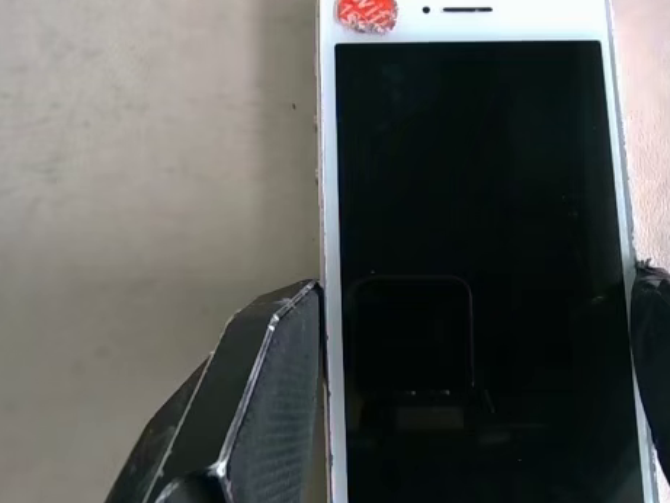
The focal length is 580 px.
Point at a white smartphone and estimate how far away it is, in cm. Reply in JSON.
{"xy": [473, 266], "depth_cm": 9.8}
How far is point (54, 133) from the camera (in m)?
0.108
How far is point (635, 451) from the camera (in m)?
0.093
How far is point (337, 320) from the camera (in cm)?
9.5
